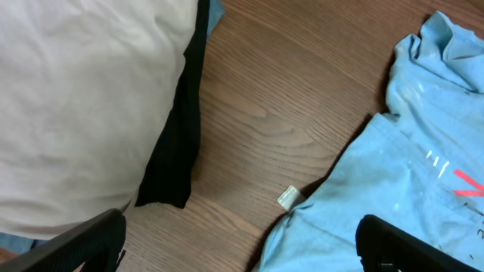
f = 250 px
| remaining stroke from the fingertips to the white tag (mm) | 161 |
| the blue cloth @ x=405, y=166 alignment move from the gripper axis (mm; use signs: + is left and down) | [-204, 96] |
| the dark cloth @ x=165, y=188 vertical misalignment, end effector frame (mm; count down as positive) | 69 |
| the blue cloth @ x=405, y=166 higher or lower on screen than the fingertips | higher |
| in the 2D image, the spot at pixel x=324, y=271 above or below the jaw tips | below |
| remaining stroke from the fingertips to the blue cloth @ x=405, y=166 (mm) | 187 |
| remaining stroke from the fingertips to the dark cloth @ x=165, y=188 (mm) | 110 |
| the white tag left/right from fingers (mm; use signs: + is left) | -58 |
